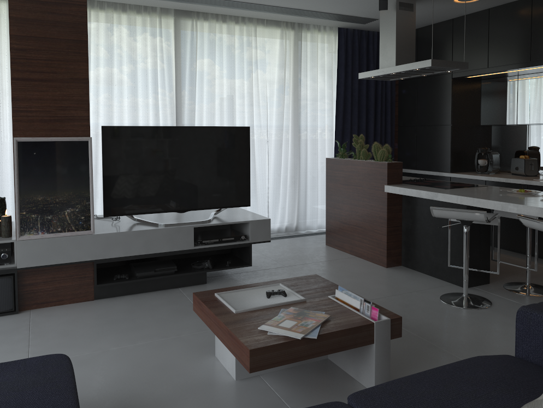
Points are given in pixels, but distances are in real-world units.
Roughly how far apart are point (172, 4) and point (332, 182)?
8.16 ft

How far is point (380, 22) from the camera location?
4.74 metres

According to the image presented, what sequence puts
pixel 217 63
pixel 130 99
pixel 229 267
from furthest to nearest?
pixel 217 63 > pixel 130 99 > pixel 229 267

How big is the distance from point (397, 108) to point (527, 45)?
1.97 m

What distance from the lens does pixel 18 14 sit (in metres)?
3.17

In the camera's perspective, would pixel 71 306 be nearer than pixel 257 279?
Yes

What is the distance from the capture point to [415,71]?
4420 mm

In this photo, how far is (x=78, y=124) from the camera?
3431 millimetres

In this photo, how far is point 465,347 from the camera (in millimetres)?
2849

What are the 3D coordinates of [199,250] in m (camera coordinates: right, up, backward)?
(-0.58, -0.36, -3.90)

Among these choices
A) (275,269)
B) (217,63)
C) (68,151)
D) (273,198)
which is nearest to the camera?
(68,151)

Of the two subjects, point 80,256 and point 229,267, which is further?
point 229,267

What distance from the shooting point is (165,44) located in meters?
5.09

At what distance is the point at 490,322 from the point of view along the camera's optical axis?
10.5 feet

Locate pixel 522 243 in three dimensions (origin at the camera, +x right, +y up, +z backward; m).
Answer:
(2.52, -0.39, -4.90)

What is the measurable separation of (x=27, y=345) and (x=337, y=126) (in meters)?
4.28

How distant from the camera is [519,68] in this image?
4713mm

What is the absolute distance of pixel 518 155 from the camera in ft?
18.3

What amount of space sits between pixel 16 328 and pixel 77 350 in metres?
0.60

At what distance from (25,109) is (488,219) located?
3269 millimetres

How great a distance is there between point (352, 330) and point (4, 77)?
4.08m

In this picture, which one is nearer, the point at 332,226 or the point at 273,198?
the point at 332,226

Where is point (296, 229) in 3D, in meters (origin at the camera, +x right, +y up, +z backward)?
(0.31, -0.31, -6.07)
